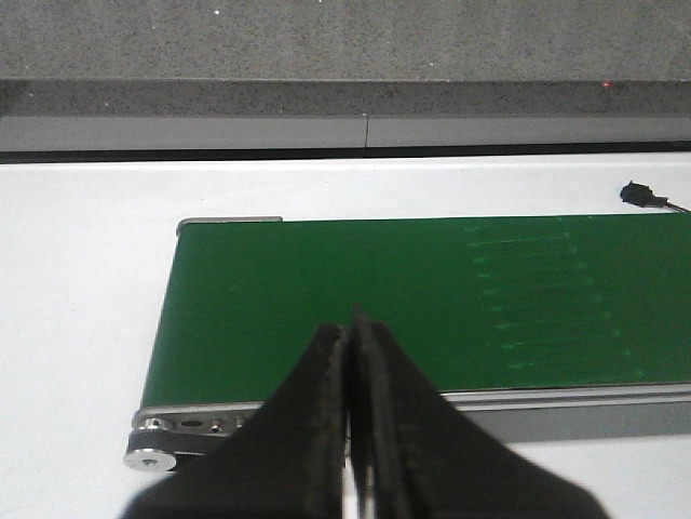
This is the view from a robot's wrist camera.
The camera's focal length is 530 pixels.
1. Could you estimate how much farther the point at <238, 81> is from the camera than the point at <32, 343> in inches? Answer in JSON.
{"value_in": 4.0}
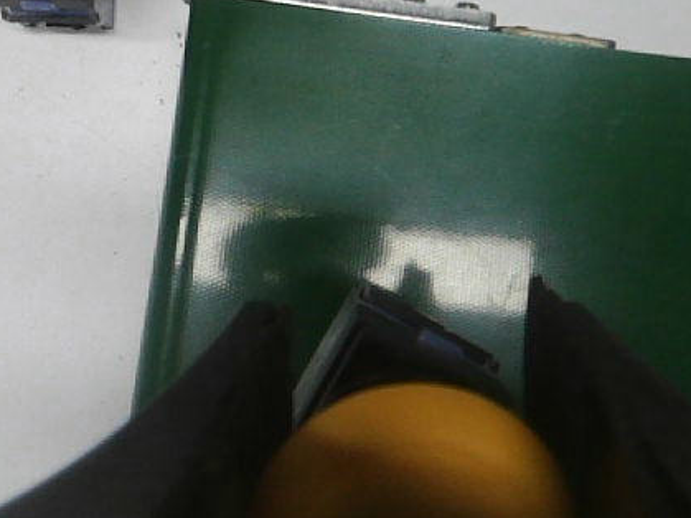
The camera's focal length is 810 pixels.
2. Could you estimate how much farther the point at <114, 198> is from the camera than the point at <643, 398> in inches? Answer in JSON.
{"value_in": 7.0}
